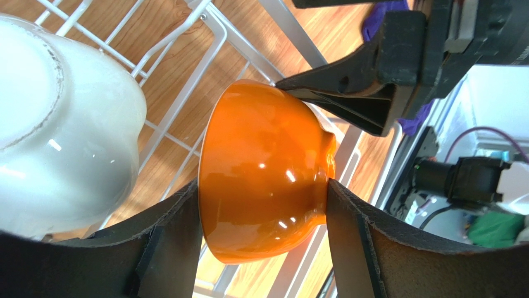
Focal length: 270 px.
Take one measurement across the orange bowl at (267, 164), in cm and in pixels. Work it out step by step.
Physical size ≈ 9.5 cm
Edge pixels: (248, 261), (282, 91)
Apparent size = √((282 − 248)² + (261 − 91)²) = 173 px
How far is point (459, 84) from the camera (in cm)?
60.3
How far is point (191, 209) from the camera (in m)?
0.111
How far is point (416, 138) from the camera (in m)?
0.496
